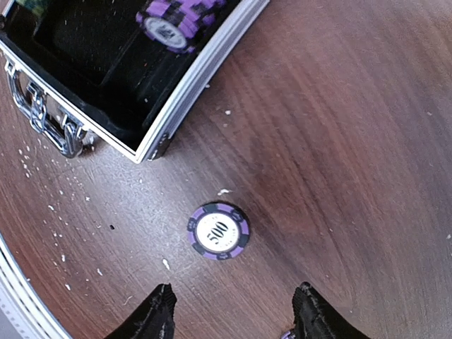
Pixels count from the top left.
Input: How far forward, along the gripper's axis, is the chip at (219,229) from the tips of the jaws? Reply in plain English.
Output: Looking down the gripper's axis, the fingertips are behind the chip at (219,229) by 5.8 centimetres.
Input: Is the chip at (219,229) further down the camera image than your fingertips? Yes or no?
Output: No.
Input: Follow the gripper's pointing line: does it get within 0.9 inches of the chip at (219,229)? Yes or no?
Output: Yes.
